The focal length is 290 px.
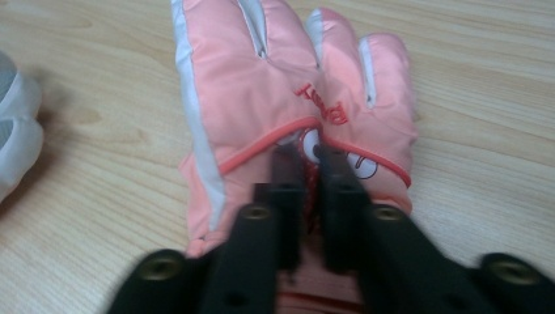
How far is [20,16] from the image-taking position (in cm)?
22.5

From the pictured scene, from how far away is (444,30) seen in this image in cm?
16.2

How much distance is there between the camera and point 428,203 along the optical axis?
119mm

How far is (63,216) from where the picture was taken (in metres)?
0.138

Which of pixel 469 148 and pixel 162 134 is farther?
pixel 162 134

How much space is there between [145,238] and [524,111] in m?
0.185

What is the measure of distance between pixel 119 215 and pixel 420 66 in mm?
171

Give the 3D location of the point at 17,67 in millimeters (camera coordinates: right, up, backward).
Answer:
(-180, 62, -196)

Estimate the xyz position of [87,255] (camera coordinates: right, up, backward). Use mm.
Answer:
(-86, -45, -127)

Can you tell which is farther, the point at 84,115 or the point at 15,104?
the point at 84,115

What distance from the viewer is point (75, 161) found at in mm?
152

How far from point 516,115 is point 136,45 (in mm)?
222

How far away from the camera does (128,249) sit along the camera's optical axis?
12.6 cm

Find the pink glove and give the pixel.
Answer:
(288,98)

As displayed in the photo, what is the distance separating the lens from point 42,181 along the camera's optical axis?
14.9 cm

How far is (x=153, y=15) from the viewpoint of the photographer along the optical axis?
0.203 m

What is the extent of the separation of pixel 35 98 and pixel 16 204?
2.22 inches

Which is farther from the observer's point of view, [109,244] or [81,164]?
[81,164]
